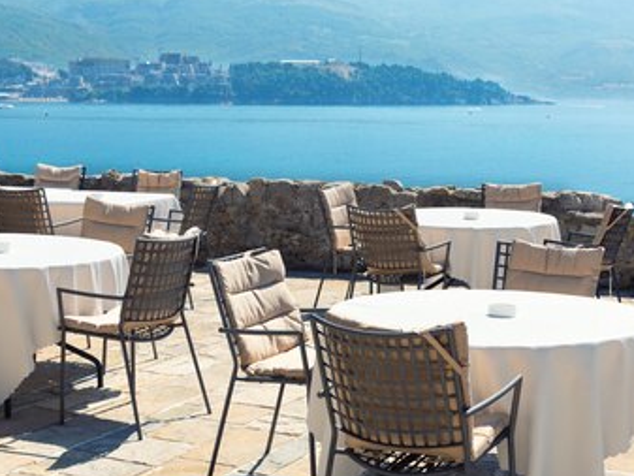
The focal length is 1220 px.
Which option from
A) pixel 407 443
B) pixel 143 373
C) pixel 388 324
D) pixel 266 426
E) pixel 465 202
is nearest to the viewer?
pixel 407 443

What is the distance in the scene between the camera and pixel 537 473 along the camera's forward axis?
3.86 m

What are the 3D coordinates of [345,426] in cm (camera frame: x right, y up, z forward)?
(9, -57, 372)

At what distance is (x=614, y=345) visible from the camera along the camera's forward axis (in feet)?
13.0

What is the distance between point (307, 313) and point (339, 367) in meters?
0.41

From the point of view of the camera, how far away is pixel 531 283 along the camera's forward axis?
561cm

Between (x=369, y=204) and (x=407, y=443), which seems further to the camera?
(x=369, y=204)

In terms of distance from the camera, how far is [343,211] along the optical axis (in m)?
8.63

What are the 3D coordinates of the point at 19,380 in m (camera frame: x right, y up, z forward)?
(-1.33, -0.64, 5.49)

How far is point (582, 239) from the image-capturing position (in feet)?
30.6

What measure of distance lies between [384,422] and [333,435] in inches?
9.7

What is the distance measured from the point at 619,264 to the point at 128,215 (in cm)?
385

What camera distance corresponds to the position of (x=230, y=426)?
5.47 metres

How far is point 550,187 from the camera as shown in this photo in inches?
2639

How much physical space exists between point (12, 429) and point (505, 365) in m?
2.50

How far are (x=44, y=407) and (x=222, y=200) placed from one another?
4.74m

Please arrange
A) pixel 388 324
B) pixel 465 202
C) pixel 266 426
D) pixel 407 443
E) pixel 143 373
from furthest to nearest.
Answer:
pixel 465 202
pixel 143 373
pixel 266 426
pixel 388 324
pixel 407 443

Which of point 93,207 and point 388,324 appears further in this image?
point 93,207

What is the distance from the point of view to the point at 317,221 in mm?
10149

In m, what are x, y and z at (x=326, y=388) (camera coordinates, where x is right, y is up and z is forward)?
(0.03, -0.46, 3.76)

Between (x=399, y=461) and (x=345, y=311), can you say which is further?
(x=345, y=311)

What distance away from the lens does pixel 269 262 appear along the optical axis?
16.5 feet

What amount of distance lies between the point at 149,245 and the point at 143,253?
43mm
